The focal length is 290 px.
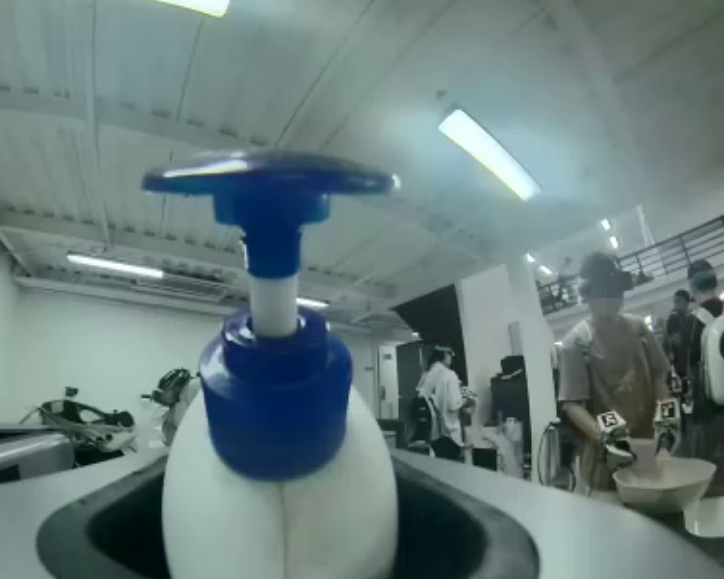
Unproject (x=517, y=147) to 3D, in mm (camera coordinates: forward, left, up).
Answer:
(2086, -1230, 1089)

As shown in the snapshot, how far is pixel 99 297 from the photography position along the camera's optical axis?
3.017m

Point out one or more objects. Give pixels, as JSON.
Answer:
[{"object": "white bottle", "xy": [278, 522]}]

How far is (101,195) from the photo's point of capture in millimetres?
1702

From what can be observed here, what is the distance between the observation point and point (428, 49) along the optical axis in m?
1.370

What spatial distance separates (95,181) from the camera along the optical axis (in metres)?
1.527

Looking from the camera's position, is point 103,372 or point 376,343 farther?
point 376,343

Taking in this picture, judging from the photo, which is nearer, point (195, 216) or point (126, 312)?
point (195, 216)

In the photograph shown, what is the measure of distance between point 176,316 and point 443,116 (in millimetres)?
4183

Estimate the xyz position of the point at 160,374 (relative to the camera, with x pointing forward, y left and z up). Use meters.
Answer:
(3.343, 2.816, -1.214)

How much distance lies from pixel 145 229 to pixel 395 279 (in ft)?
11.107

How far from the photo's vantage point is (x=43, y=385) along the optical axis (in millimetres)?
2188

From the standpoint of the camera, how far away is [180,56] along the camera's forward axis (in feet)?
3.688

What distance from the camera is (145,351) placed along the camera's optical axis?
329.1cm

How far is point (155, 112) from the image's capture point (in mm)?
1376

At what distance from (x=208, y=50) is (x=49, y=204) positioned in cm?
229.4

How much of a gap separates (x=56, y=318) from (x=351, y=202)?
13.606 feet

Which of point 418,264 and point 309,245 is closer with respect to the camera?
point 309,245
